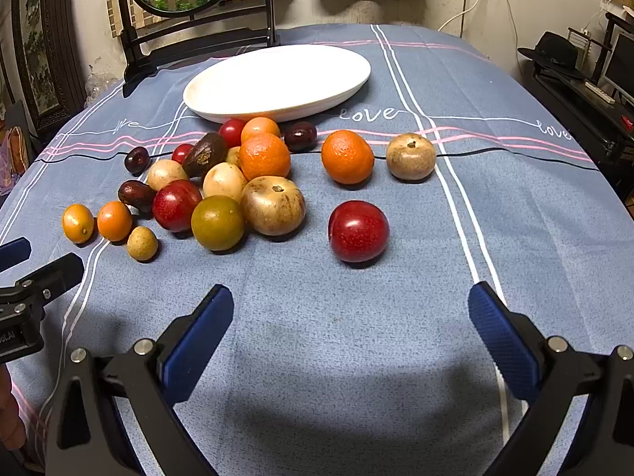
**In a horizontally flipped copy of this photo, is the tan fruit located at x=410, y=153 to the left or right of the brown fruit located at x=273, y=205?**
Left

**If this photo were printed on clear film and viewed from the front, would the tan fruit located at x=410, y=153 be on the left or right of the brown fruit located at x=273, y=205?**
Right

